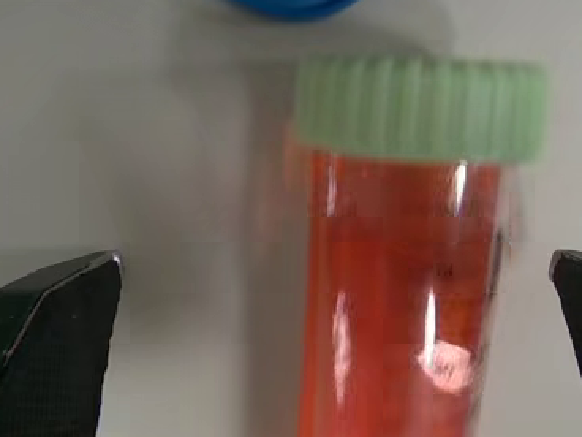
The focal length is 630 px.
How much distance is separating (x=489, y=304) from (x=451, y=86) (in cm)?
3.8

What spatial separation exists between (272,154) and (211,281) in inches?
0.99

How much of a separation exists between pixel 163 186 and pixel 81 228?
0.016m

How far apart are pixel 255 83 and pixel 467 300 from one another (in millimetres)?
49

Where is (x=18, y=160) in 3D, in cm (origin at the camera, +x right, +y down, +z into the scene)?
(-4.5, -1.0, 10.2)

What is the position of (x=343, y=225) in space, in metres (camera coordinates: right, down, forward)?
(0.008, 0.001, 0.095)

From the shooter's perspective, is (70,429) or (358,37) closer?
(70,429)

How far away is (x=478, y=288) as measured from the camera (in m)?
0.098

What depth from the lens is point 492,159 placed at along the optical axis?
0.089 m

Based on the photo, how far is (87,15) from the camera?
0.098 metres

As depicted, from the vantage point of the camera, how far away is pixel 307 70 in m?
0.092

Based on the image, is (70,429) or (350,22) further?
(350,22)

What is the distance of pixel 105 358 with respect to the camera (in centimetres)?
9.2

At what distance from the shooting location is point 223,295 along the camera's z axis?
0.113 meters

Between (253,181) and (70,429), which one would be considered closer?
(70,429)

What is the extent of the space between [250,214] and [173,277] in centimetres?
1.8

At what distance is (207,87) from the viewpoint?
0.341ft

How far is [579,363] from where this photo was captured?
9.4cm

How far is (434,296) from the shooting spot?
0.095 meters

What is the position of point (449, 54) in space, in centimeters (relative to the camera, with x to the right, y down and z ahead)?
(2.8, -2.9, 10.9)
